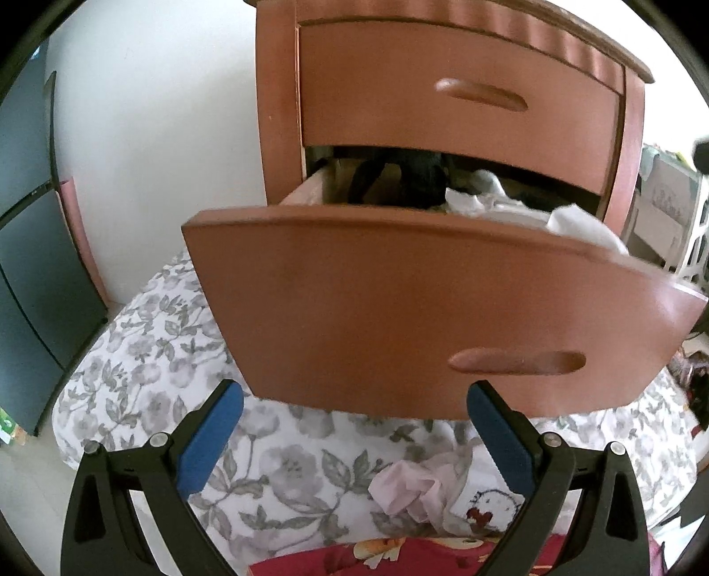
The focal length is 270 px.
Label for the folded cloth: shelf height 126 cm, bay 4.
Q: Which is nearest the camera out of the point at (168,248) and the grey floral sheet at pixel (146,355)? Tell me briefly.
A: Pretty sure it's the grey floral sheet at pixel (146,355).
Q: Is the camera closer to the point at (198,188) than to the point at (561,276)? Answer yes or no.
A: no
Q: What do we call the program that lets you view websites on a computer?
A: A web browser
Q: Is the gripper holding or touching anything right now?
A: No, nothing
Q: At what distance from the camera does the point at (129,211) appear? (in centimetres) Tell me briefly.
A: It's about 77.5 centimeters away.
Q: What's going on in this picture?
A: A brown drawer unit with one drawer pulled open and cloth inside stands behind a grey and white floral sheet, with a few small cloths lying in front.
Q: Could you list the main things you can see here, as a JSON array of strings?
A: ["brown drawer unit", "open drawer", "grey floral sheet", "pink cloth", "white cloth", "red patterned cloth", "gripper fingers"]
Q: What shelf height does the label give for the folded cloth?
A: The label gives a shelf height of 126 cm.
